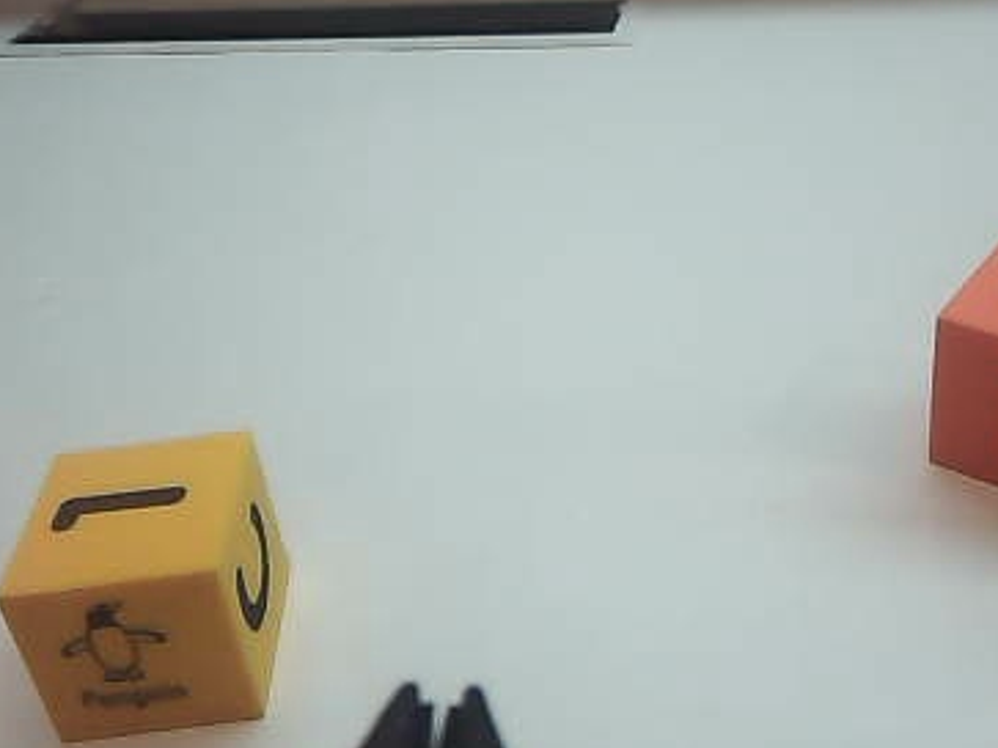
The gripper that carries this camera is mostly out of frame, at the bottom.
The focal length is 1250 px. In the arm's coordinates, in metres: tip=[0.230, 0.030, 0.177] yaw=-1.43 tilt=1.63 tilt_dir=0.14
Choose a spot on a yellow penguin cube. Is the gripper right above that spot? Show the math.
Yellow penguin cube: pixel (147, 587)
Where the gripper would land: below the picture
Gap right in the picture ≈ -0.098 m
Gap up in the picture ≈ 0.144 m
Picture right, in the arm's axes = (cos(yaw), sin(yaw)) = (cos(-1.43), sin(-1.43)) = (0.140, -0.990)
Picture up, in the arm's axes = (-sin(yaw), cos(yaw)) = (0.990, 0.140)
Move = gap right × picture right + gap up × picture up = -0.098 × (0.140, -0.990) + 0.144 × (0.990, 0.140) = (0.129, 0.117) m
Target = tip + move = (0.230, 0.030) + (0.129, 0.117) = (0.359, 0.147) m
Length of the move = √(0.129² + 0.117²) = 0.174 m
Lined up (within 0.02 m)? 0.174 ≥ 0.02, so no
